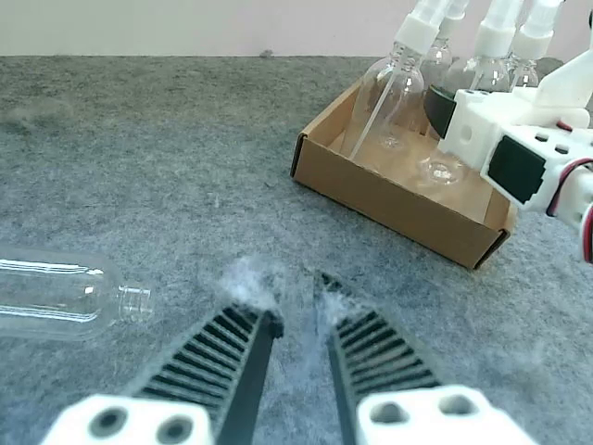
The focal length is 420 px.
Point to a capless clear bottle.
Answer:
[51,298]

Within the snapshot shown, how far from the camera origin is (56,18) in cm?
37.1

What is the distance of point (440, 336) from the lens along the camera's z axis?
0.803 ft

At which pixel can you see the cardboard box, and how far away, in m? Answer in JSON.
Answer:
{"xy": [390, 191], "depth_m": 0.281}

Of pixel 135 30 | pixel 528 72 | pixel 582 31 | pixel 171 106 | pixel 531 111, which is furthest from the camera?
pixel 582 31

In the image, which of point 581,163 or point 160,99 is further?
point 160,99

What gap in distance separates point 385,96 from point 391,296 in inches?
5.12

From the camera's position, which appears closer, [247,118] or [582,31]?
[247,118]

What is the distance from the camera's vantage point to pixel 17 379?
0.609 feet

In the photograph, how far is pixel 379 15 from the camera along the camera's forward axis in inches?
19.34

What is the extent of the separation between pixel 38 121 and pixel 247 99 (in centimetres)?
17.3

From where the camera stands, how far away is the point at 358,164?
282 millimetres

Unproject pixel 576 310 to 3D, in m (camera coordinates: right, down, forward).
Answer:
(0.188, 0.059, 0.281)

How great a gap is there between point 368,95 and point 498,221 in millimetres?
122

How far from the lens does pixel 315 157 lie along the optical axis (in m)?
0.29

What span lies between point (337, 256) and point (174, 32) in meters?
0.30

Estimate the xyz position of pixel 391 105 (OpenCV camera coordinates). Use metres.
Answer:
(0.063, -0.078, 0.280)

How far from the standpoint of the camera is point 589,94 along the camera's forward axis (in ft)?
0.73

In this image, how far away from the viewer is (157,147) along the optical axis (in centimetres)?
31.9
